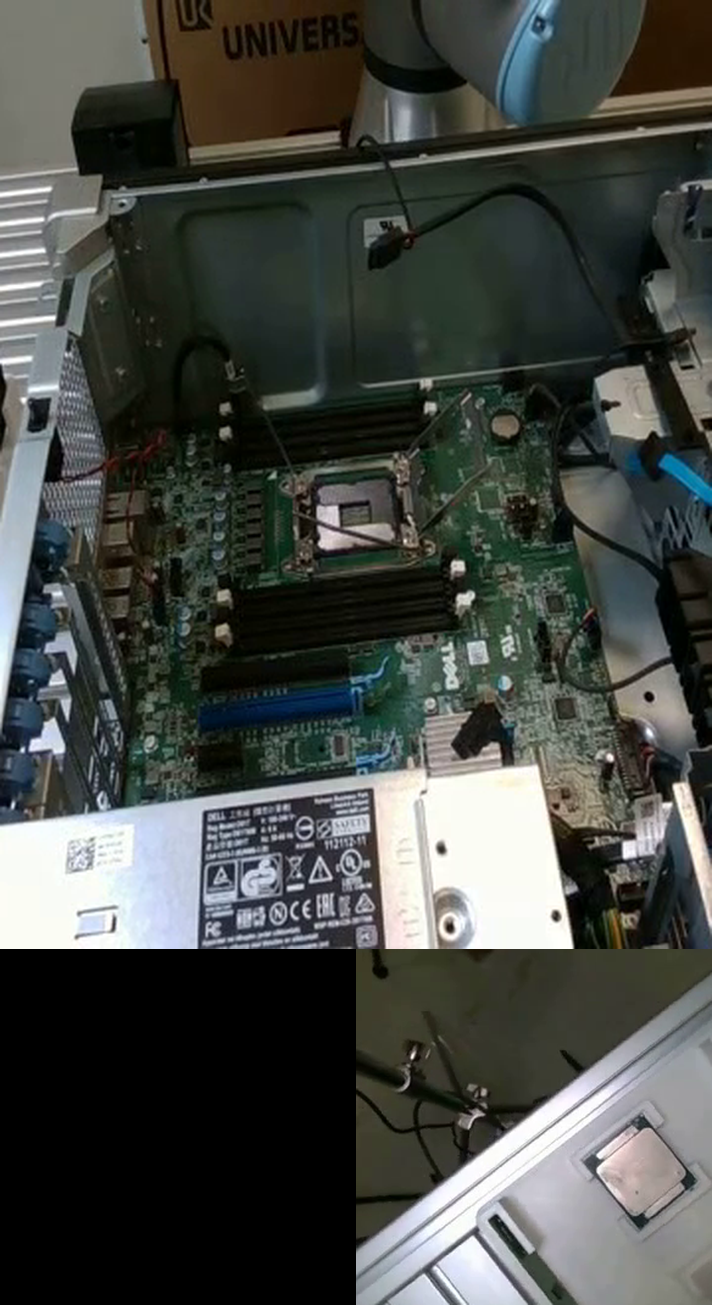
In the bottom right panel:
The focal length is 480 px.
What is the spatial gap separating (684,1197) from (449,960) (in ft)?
3.568

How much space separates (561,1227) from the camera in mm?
287

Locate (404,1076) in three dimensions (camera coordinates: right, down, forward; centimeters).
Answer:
(-12.6, -4.8, 49.1)

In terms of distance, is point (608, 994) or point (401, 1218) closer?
point (401, 1218)

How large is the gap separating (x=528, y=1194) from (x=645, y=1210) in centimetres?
7.1

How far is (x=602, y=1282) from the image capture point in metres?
0.281

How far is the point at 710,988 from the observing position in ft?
0.976

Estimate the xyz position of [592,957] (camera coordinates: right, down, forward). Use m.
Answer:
(0.143, -0.404, 1.176)

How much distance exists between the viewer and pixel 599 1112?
0.971 feet

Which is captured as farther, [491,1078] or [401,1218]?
[491,1078]

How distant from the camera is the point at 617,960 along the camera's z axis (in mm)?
1166

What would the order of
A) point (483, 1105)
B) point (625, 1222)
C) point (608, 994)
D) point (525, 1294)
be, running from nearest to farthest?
point (625, 1222)
point (525, 1294)
point (483, 1105)
point (608, 994)

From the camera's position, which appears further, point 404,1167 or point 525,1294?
point 404,1167

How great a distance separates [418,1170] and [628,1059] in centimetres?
95.3

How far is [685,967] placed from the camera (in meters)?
1.138

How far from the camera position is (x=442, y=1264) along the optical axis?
0.301 meters

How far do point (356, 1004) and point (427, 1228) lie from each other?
1063mm

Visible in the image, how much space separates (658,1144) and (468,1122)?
53.7 cm

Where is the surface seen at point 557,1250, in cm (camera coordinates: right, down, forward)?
(1.4, 7.5, 28.6)

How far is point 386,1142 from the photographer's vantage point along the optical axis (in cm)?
120.1

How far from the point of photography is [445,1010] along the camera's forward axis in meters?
1.209

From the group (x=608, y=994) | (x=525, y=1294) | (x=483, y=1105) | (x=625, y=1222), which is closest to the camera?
(x=625, y=1222)

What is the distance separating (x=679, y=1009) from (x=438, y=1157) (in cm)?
94.9
